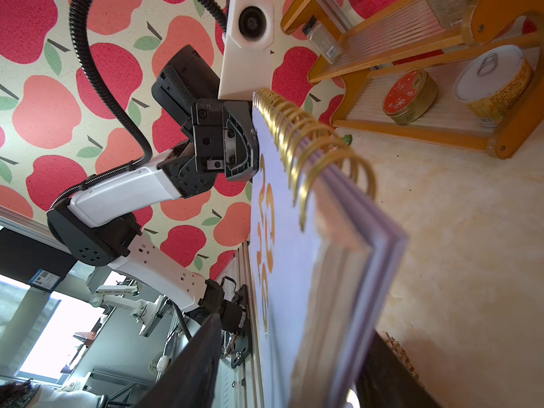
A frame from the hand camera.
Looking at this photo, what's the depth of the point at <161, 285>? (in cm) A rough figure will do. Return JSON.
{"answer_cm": 49}
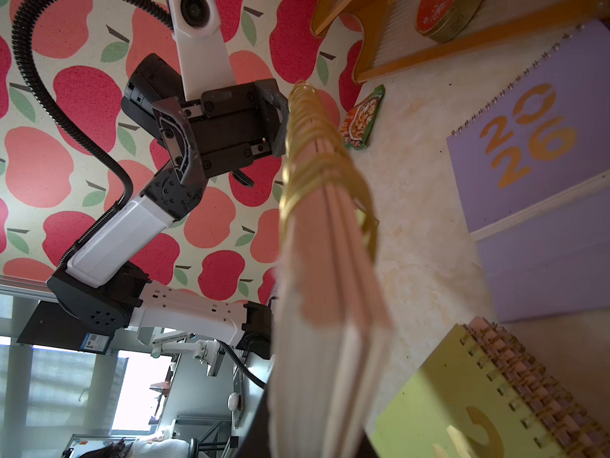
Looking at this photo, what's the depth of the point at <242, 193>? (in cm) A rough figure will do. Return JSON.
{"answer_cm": 76}
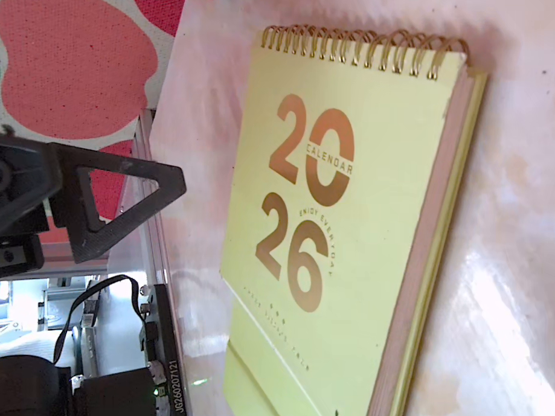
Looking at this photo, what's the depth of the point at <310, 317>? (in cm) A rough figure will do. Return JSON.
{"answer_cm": 18}
